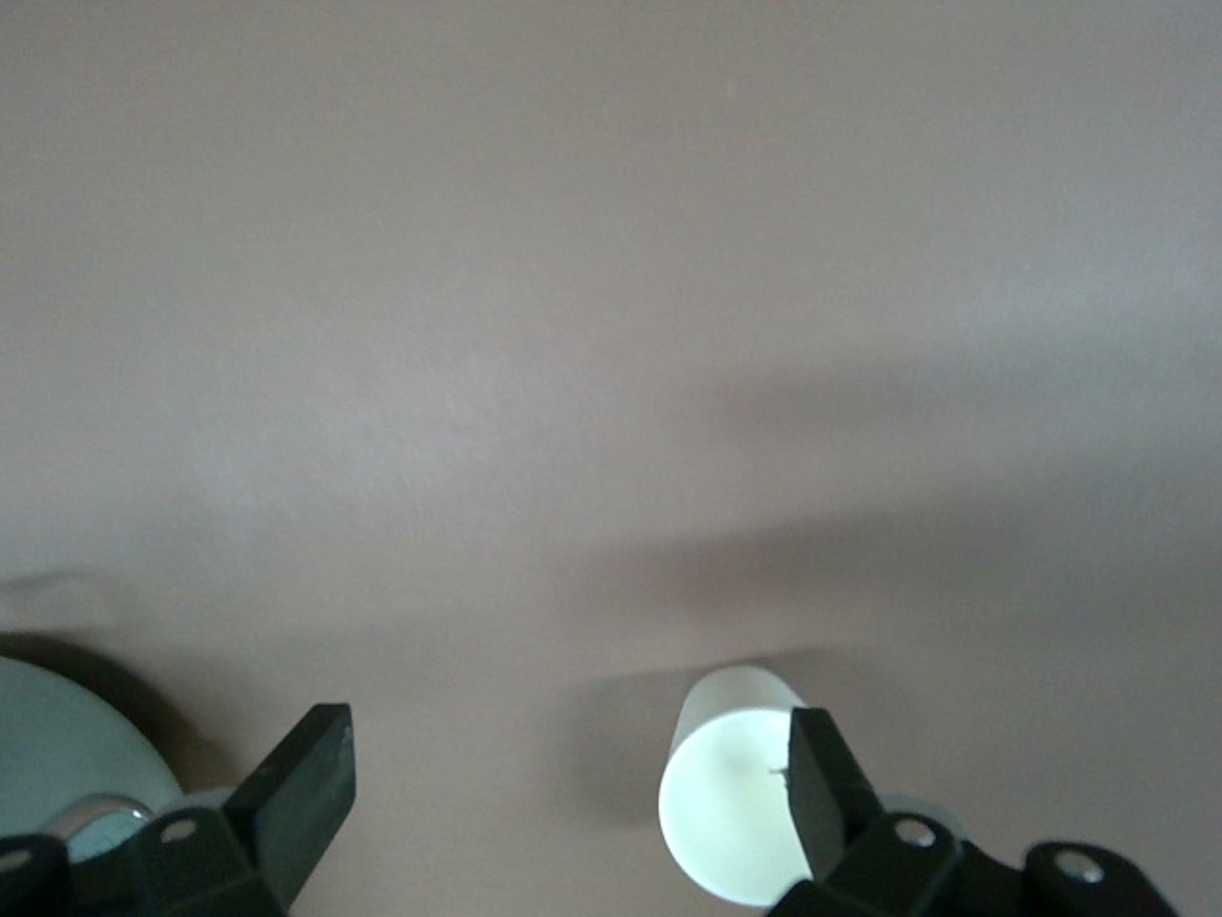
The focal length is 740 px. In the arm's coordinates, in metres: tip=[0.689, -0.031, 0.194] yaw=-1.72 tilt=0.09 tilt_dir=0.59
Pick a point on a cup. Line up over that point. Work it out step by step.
Cup: pixel (726, 805)
Going straight down, the gripper lands at: (620, 586)
Error right in the image: about 0.044 m
Error up in the image: about -0.069 m
Image right, in the arm's axes = (cos(yaw), sin(yaw)) = (cos(-1.72), sin(-1.72)) = (-0.149, -0.989)
Image up, in the arm's axes = (-sin(yaw), cos(yaw)) = (0.989, -0.149)
Move = error right * image right + error up * image up = 0.044 * (-0.149, -0.989) + (-0.069) * (0.989, -0.149) = (-0.075, -0.033) m
New position = tip + move = (0.689, -0.031) + (-0.075, -0.033) = (0.614, -0.064) m
Length of the move = sqrt((-0.075)^2 + (-0.033)^2) = 0.082 m
Lined up before the move (within 0.02 m)? 0.082 >= 0.02, so no
